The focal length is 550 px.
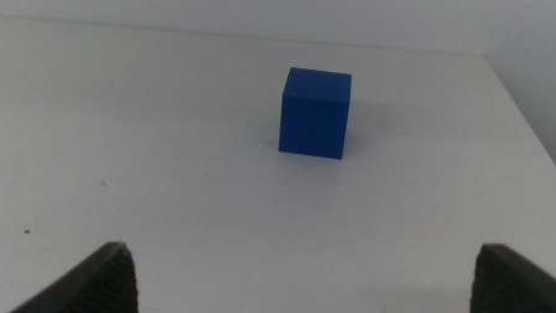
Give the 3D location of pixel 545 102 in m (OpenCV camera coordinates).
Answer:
(0.322, -0.066, 0.667)

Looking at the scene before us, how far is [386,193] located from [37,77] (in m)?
0.34

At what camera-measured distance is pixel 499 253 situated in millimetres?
111

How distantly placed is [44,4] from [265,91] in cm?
30.1

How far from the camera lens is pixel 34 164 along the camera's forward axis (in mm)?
405

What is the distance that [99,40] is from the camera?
0.60 meters

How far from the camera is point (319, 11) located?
0.63m

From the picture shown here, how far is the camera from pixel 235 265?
0.33 m

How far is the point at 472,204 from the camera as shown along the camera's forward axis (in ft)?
1.31

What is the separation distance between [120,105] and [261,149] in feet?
0.45

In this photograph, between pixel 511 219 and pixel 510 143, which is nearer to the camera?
pixel 511 219

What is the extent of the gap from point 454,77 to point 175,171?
1.096 feet

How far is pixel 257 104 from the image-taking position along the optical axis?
1.661 ft

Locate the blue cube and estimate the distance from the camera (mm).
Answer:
(316,113), 420 mm

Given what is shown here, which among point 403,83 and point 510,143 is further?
point 403,83

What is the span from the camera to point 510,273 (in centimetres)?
10.3

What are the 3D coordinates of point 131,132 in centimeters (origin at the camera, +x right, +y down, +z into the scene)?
(-11.9, -1.9, 45.0)

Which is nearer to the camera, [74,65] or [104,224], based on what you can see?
[104,224]
